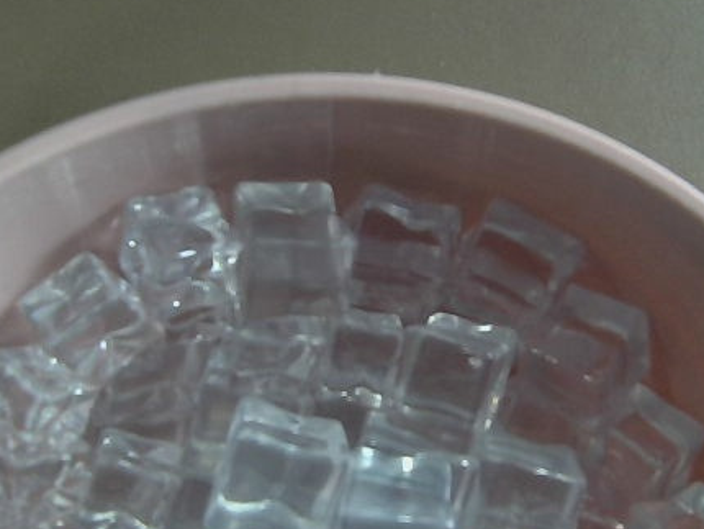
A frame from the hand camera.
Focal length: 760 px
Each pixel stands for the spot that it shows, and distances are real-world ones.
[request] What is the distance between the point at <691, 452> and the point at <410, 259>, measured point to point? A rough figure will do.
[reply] 8cm or so.
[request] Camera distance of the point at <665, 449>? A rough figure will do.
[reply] Its depth is about 17cm.
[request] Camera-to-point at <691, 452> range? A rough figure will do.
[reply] Estimated at 17cm.
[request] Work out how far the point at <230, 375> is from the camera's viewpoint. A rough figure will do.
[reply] It's roughly 16cm from the lens.
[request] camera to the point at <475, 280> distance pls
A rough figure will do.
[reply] Estimated at 16cm.
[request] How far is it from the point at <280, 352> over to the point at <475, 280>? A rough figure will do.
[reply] Roughly 4cm in a straight line.
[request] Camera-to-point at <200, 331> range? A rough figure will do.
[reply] 16cm, roughly.
